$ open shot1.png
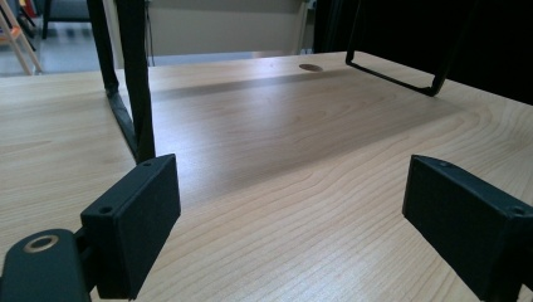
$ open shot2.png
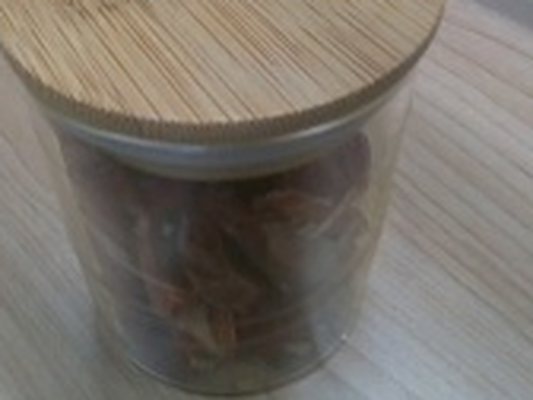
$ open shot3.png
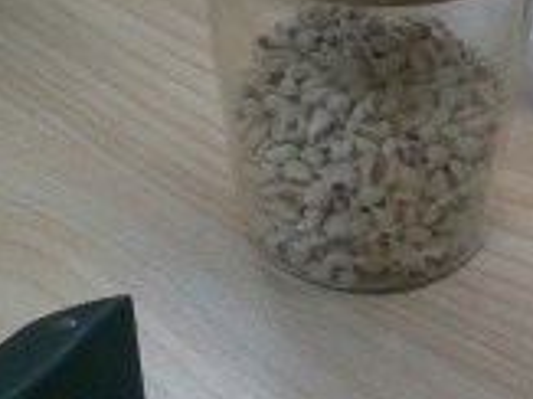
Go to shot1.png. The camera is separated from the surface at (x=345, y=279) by 0.167 meters.
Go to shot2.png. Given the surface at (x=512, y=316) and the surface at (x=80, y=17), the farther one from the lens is the surface at (x=512, y=316).
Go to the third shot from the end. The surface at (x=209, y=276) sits 0.161 meters from the camera.
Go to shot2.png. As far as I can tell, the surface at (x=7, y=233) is 0.180 meters from the camera.
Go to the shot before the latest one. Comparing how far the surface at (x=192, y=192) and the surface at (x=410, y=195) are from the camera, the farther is the surface at (x=410, y=195).
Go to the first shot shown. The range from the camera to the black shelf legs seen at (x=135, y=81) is 0.186 meters.
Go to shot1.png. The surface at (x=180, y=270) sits 0.162 meters from the camera.
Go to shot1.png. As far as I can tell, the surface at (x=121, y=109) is 0.327 meters from the camera.
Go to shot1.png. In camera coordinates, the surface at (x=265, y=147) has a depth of 0.291 meters.
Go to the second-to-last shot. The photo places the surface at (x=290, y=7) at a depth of 0.103 meters.
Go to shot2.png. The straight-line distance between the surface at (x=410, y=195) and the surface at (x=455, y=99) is 0.040 meters.
